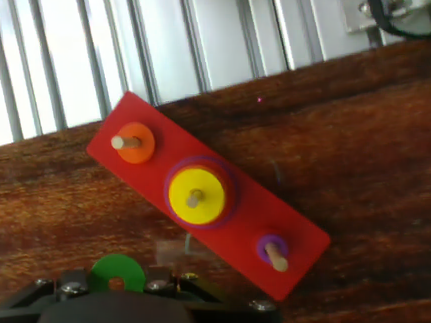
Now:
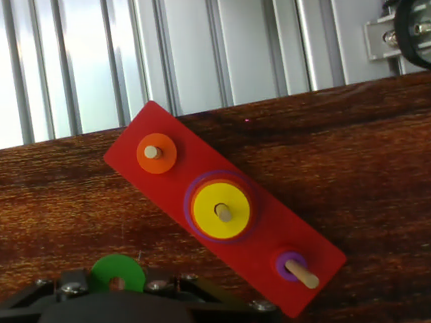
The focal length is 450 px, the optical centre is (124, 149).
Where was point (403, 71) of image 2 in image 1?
[384, 41]
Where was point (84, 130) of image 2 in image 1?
[69, 124]
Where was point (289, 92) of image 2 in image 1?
[266, 72]
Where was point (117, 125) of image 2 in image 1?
[99, 117]
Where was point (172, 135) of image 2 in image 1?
[150, 124]
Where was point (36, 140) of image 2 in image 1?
[24, 136]
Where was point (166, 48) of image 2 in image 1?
[142, 38]
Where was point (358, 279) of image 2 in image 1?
[346, 259]
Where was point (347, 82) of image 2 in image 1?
[325, 57]
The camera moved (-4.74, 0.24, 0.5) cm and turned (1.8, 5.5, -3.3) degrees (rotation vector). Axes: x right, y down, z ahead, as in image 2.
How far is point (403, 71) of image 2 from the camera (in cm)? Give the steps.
Same point in image 1: (384, 41)
Lens distortion: small
Without the rotation = (384, 41) rotated by (-1.8, -5.5, 3.3) degrees = (333, 74)
Shift in x = 333 − 403 = -70 px
Pixels from centre = 333 − 124 = 209 px
Depth = (focal length × move right − pixels from centre × move ahead) / shift = (450 × (-4.74) − 209 × 0.5) / (-70) = (-2133 − 104.5) / (-70) = -2237.5 / (-70) = 32.0 cm
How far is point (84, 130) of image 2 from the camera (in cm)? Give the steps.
Same point in image 1: (69, 124)
Lens distortion: small
Without the rotation = (69, 124) rotated by (-1.8, -5.5, 3.3) degrees = (26, 133)
Shift in x = 26 − 84 = -58 px
Pixels from centre = 26 − 124 = -98 px
Depth = (focal length × move right − pixels from centre × move ahead) / shift = (450 × (-4.74) − (-98) × 0.5) / (-58) = (-2133 − (-49)) / (-58) = -2084 / (-58) = 35.9 cm
